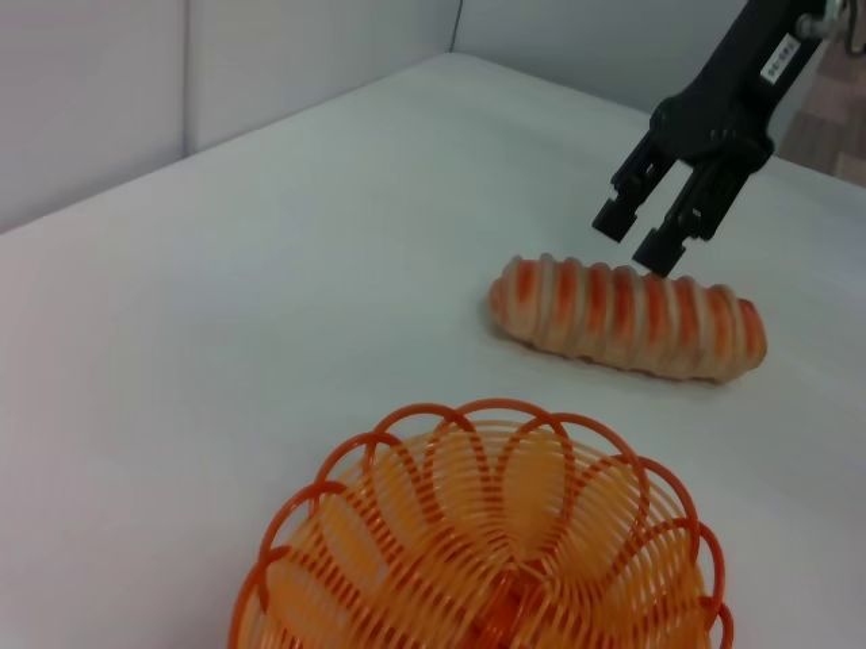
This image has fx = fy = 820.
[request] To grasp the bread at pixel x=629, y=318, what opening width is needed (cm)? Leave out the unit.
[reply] 4.9
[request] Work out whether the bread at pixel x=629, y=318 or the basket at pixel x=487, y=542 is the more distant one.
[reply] bread
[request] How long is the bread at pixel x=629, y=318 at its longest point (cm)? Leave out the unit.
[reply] 13.7
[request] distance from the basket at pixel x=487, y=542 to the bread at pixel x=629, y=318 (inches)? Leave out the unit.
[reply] 5.9
